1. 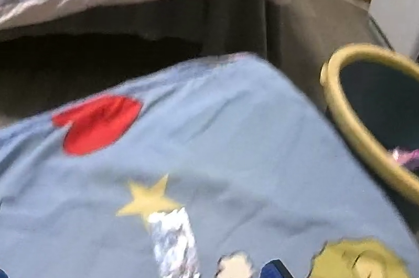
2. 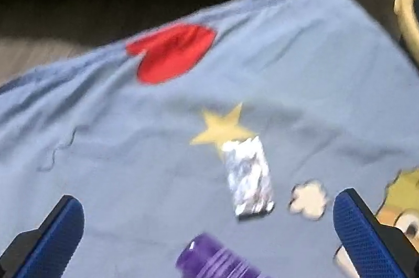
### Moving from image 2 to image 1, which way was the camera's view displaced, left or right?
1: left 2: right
2: right

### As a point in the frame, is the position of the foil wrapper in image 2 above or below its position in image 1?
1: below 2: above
2: above

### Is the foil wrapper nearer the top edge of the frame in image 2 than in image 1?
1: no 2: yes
2: yes

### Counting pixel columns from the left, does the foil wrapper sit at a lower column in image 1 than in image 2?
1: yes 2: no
1: yes

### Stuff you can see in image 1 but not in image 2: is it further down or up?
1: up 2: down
1: up

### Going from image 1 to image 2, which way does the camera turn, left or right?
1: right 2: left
2: left

